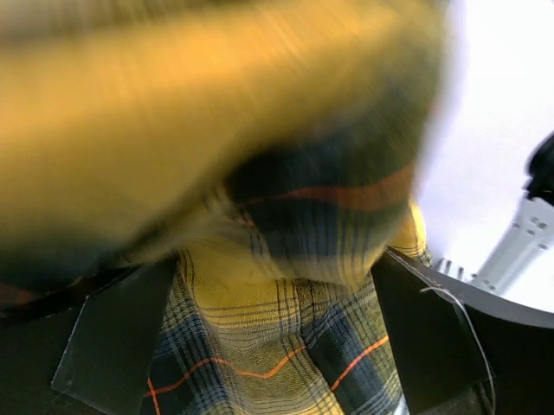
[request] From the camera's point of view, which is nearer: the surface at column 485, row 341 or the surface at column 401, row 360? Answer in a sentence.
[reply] Comparing the surface at column 485, row 341 and the surface at column 401, row 360, the smaller distance from the camera belongs to the surface at column 485, row 341.
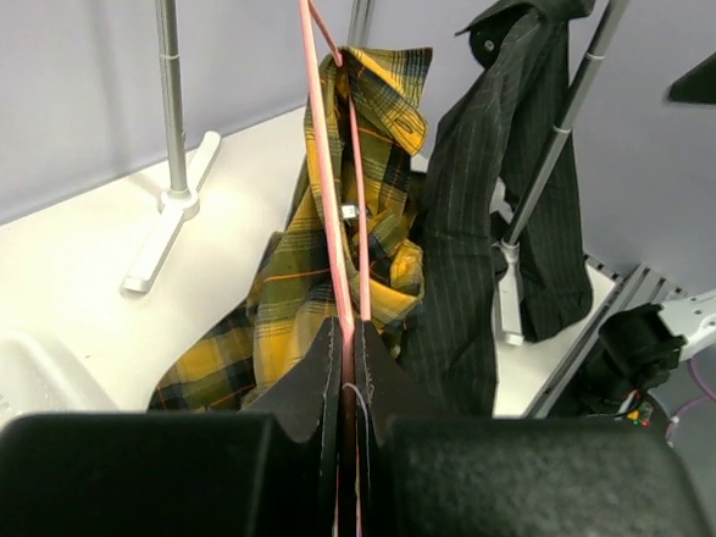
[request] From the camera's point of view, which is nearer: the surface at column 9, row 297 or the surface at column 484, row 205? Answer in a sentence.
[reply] Comparing the surface at column 9, row 297 and the surface at column 484, row 205, the smaller distance from the camera belongs to the surface at column 484, row 205.
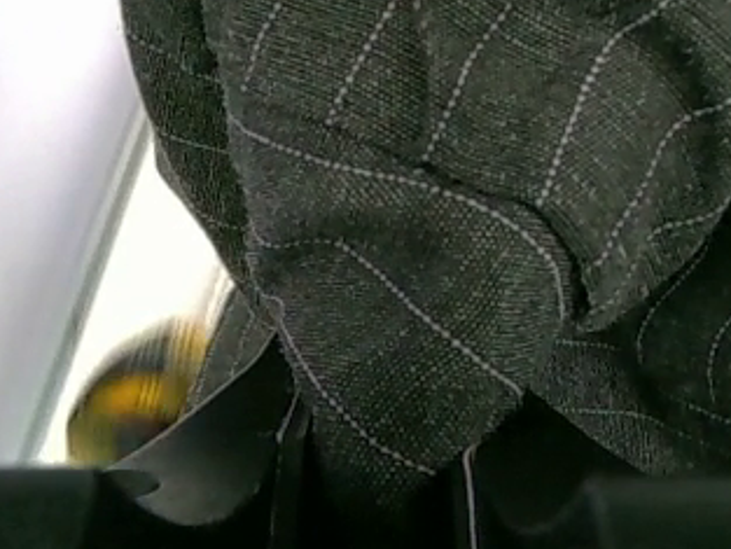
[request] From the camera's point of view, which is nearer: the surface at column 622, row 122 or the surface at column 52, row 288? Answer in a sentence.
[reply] Comparing the surface at column 622, row 122 and the surface at column 52, row 288, the smaller distance from the camera belongs to the surface at column 622, row 122.
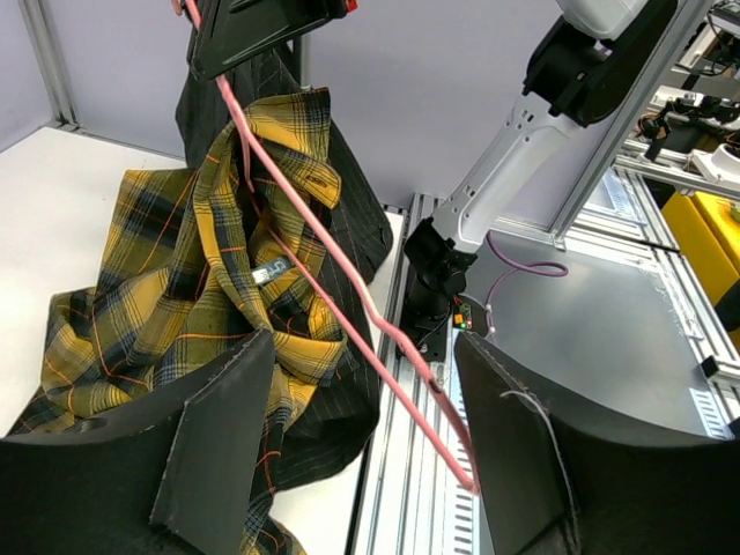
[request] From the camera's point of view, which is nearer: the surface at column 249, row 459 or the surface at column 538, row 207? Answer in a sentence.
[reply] Comparing the surface at column 249, row 459 and the surface at column 538, row 207, the smaller distance from the camera belongs to the surface at column 249, row 459.
